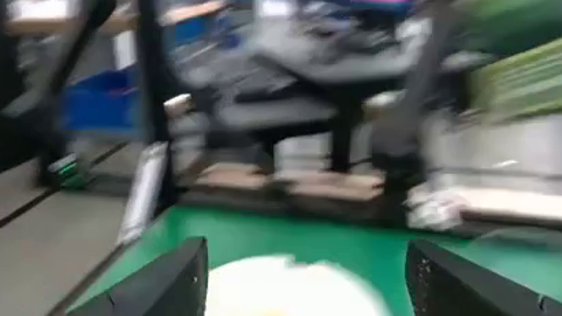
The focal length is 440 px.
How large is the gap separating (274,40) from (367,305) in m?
1.205

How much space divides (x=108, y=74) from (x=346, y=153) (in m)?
2.399

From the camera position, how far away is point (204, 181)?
0.798 meters

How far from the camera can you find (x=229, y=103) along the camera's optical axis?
3.557 ft

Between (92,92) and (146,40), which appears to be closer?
(146,40)

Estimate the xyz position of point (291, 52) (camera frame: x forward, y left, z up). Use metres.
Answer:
(1.263, -0.029, 0.292)

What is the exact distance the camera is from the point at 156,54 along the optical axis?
25.33 inches

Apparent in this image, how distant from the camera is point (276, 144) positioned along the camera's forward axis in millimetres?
1017

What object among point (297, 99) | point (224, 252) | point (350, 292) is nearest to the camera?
point (350, 292)

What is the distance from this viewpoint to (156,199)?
718mm

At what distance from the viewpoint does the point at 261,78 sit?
1.213m

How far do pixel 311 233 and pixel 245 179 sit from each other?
0.623 feet

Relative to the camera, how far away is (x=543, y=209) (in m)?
0.689

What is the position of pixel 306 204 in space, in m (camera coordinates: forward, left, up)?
(0.693, -0.040, -0.073)

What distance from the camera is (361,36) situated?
130.1 cm

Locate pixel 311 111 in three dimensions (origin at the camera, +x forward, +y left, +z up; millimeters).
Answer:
(1038, -68, 106)

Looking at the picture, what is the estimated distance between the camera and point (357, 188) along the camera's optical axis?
758 millimetres

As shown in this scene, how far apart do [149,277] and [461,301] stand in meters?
0.058

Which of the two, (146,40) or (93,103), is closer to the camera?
(146,40)

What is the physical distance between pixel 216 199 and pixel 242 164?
15.4cm

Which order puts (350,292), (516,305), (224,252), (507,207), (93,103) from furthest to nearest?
(93,103), (507,207), (224,252), (350,292), (516,305)

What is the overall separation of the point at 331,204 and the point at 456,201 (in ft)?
0.642
